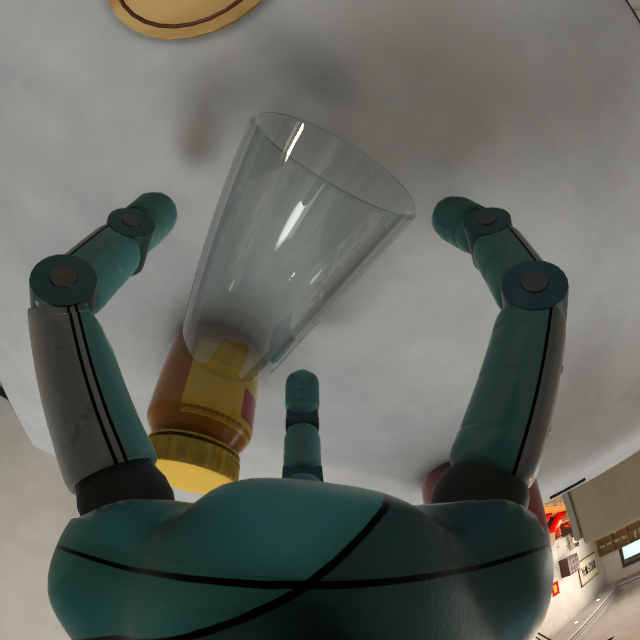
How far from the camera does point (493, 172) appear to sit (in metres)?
0.138

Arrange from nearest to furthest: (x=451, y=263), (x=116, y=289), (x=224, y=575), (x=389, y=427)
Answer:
(x=224, y=575)
(x=116, y=289)
(x=451, y=263)
(x=389, y=427)

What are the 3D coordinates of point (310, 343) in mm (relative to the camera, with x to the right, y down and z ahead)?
(-6, 16, 222)

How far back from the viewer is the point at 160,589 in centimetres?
2.2

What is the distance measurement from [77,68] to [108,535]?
0.603 feet

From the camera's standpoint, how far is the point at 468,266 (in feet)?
0.585

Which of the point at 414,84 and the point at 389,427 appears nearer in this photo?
the point at 414,84

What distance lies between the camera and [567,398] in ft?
0.964

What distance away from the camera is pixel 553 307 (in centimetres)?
6.3

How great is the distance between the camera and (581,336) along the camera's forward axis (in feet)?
0.730

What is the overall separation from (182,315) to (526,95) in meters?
0.235

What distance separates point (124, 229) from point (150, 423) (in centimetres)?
12.9

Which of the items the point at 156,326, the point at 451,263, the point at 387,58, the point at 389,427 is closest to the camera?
the point at 387,58

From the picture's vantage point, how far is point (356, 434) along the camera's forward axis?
1.038ft

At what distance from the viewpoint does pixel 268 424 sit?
0.301 meters

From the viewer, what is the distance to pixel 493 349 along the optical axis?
66mm

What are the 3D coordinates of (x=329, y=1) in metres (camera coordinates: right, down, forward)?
(0.004, -0.127, 0.088)

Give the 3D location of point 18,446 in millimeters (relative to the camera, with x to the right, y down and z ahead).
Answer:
(-2277, 955, 1609)

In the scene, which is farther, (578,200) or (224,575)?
(578,200)

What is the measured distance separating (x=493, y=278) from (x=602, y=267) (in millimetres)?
181

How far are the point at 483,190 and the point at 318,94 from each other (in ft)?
0.308

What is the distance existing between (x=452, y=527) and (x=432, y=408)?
26.9 centimetres

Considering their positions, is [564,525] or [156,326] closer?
[156,326]
